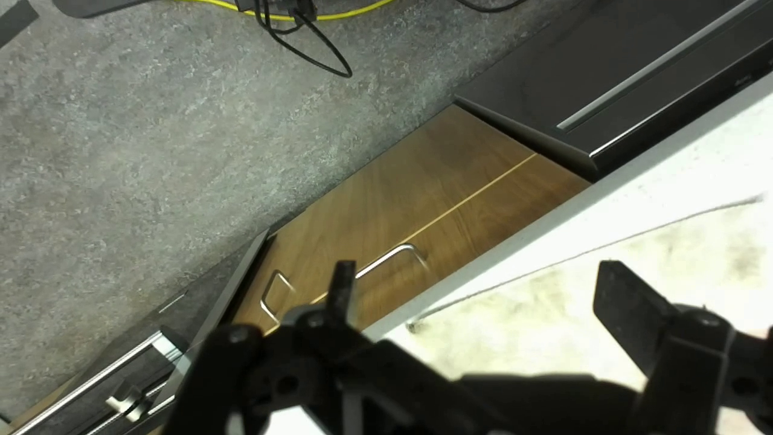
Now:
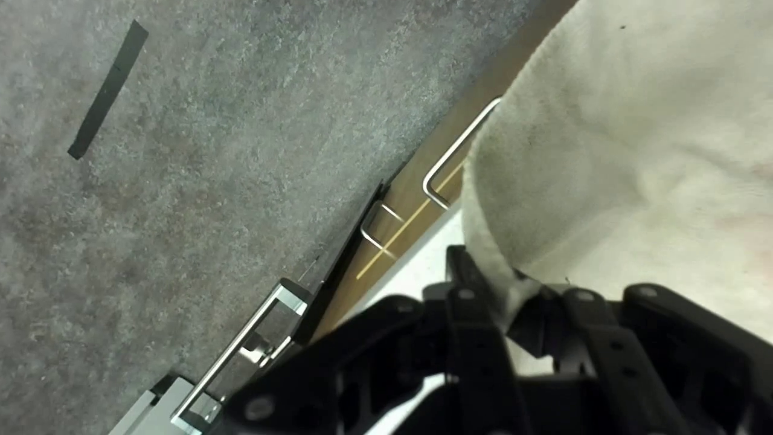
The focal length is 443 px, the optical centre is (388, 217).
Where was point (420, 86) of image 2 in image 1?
[320, 149]
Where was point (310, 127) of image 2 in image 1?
[204, 158]
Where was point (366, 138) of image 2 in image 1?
[259, 182]
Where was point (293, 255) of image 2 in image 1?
[153, 279]
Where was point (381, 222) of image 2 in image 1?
[276, 291]
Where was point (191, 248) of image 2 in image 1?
[27, 252]
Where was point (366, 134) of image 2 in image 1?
[260, 178]
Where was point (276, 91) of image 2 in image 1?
[176, 115]
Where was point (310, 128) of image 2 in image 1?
[204, 159]
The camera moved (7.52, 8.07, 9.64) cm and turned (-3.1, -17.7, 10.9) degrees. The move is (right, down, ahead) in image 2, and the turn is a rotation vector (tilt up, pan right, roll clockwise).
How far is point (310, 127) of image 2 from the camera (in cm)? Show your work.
Match in image 1: (204, 158)
Lens distortion: small
Corrected for the turn = (204, 158) rotated by (3.1, 17.7, -10.9) degrees = (340, 160)
Disparity in y = 160 - 127 = 33 px
Pixels from centre = 160 - 217 = -57 px
Depth = (focal length * move down - pixels from centre * move ahead) / disparity = (443 * 8.07 - (-57) * 9.64) / 33 = (3575.01 - (-549.48)) / 33 = 4124.49 / 33 = 125.0 cm
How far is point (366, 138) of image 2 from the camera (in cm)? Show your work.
Match in image 1: (259, 182)
Lens distortion: small
Corrected for the turn = (259, 182) rotated by (3.1, 17.7, -10.9) degrees = (392, 171)
Disparity in y = 171 - 138 = 33 px
Pixels from centre = 171 - 217 = -46 px
Depth = (focal length * move down - pixels from centre * move ahead) / disparity = (443 * 8.07 - (-46) * 9.64) / 33 = (3575.01 - (-443.44)) / 33 = 4018.45 / 33 = 121.8 cm
